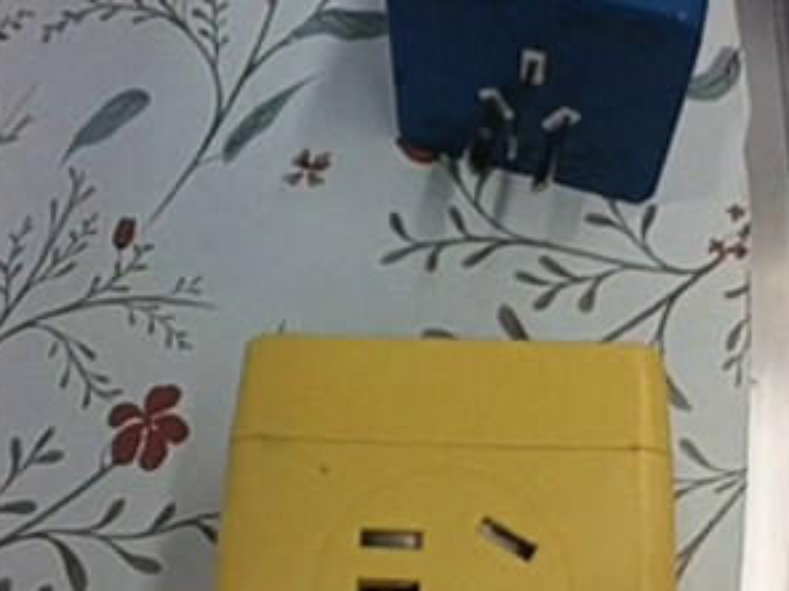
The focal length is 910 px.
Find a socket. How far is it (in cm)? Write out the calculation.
Position in the image: (449, 584)
Endpoints: (222, 557), (672, 570)
Apparent size = √((672 - 222)² + (570 - 557)²) = 450 px
True size ≈ 5.6 cm
Depth = focal length · true size / apparent size = 910 · 5.6 / 450 = 11.3 cm
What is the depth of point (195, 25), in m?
0.232
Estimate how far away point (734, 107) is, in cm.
21.1
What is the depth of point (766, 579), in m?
0.160
